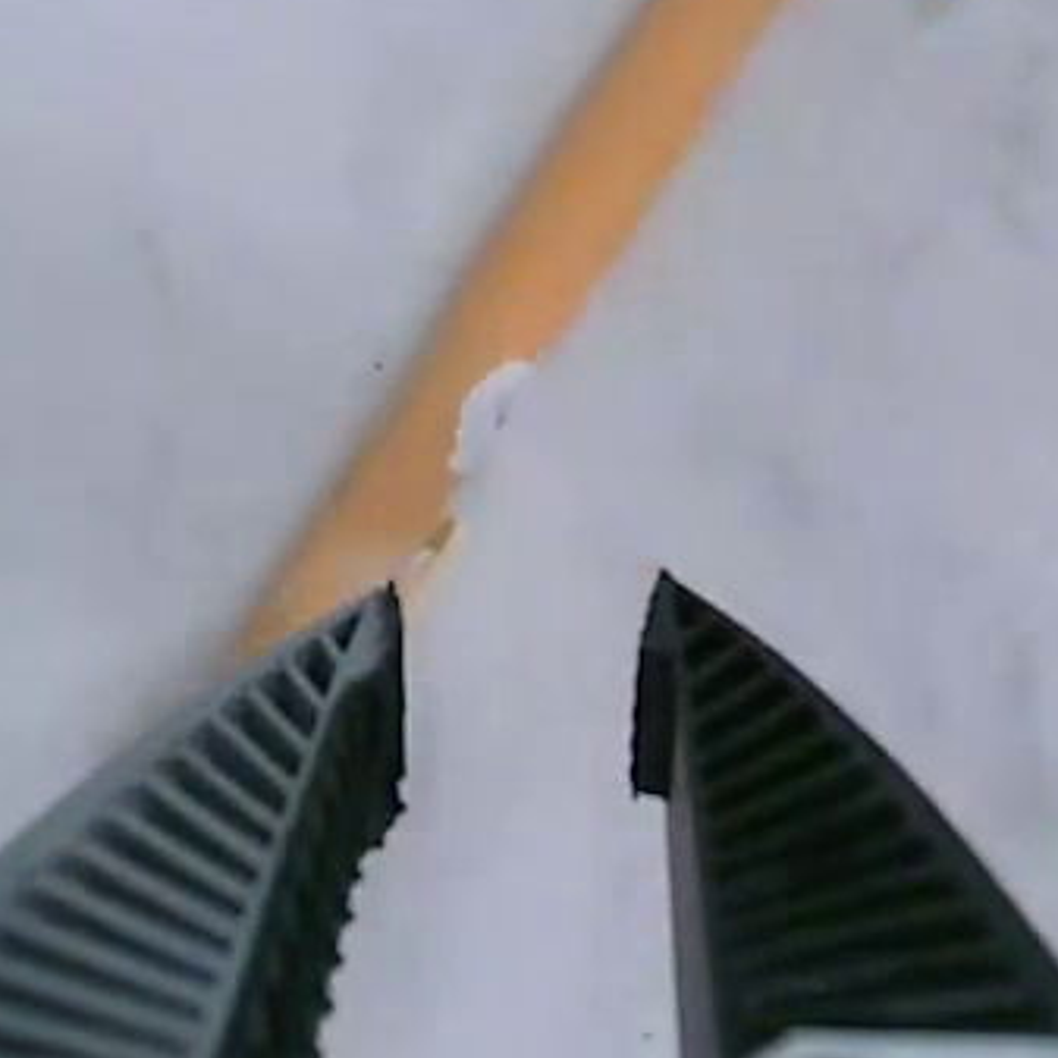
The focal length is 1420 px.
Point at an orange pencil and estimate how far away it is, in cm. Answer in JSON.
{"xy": [384, 522], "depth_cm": 15.6}
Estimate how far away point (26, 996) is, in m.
0.09
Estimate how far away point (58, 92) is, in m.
0.15
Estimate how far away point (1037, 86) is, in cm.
14.4
